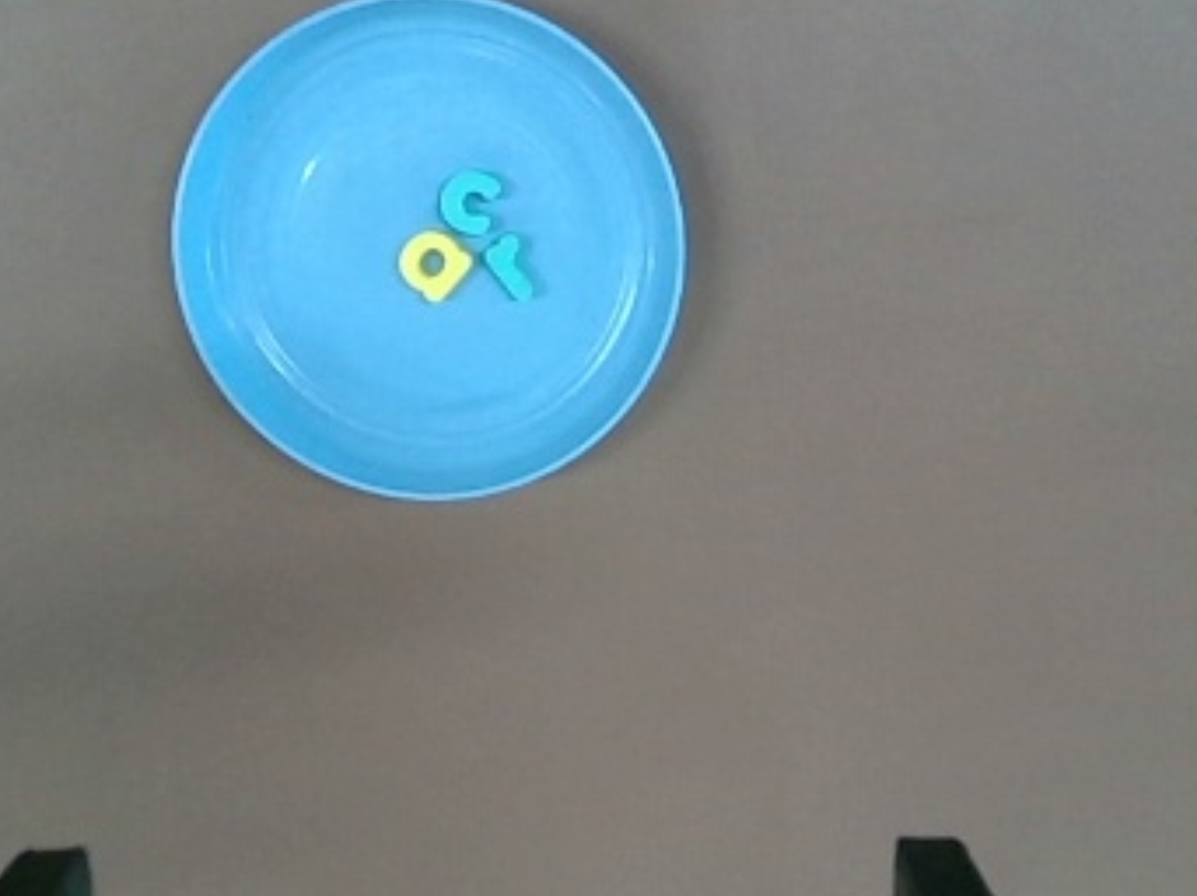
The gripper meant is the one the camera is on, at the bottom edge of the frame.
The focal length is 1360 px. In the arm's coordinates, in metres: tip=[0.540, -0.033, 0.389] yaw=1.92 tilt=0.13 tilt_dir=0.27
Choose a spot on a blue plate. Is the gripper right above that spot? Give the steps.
Blue plate: at (299, 351)
Spot straight below the gripper: (571, 308)
Offset right in the picture ≈ -0.110 m
Offset up in the picture ≈ -0.014 m
Picture right, in the arm's axes = (cos(yaw), sin(yaw)) = (cos(1.92), sin(1.92)) = (-0.342, 0.940)
Picture up, in the arm's axes = (-sin(yaw), cos(yaw)) = (-0.940, -0.342)
Move = offset right × picture right + offset up × picture up = -0.110 × (-0.342, 0.940) + (-0.014) × (-0.940, -0.342) = (0.051, -0.099) m
Goal = tip + move = (0.540, -0.033) + (0.051, -0.099) = (0.591, -0.132) m
Length of the move = √(0.051² + (-0.099)²) = 0.111 m
Lined up (within 0.02 m)? 0.111 ≥ 0.02, so no
